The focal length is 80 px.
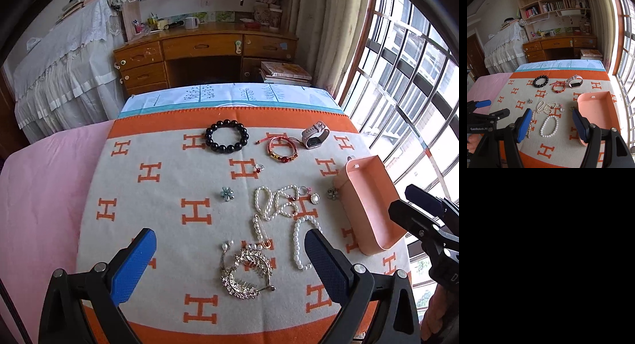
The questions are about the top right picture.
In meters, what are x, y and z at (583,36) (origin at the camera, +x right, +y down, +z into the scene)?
(0.432, -0.648, 0.865)

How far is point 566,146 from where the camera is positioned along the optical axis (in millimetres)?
182

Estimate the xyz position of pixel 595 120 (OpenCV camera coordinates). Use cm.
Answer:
(15.2, 12.1, 21.6)

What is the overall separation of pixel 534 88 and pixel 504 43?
1.455 m

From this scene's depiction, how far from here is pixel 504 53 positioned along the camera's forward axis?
1.306 metres

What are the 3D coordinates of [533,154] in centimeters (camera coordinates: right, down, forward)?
(-5.8, 22.7, 17.6)

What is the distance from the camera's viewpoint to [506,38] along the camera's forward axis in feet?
3.946

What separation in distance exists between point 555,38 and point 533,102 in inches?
39.69

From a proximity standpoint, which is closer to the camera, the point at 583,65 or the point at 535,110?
the point at 535,110

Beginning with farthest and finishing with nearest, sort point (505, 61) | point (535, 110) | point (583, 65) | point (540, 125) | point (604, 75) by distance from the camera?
point (505, 61) → point (583, 65) → point (604, 75) → point (535, 110) → point (540, 125)

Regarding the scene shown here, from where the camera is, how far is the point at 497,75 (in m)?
0.992

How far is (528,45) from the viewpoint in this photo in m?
1.187

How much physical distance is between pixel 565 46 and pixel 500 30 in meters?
1.566

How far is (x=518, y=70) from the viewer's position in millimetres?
614

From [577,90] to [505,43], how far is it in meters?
1.614

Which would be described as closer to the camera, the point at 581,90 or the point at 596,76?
the point at 581,90

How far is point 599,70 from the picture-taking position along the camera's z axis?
0.400 meters

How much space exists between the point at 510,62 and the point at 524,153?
1.592 meters

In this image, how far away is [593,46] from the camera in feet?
2.968

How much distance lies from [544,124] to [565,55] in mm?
1333

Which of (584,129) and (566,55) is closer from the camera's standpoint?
(584,129)

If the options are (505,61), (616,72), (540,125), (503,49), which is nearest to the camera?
(540,125)

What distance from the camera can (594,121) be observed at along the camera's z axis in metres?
0.214
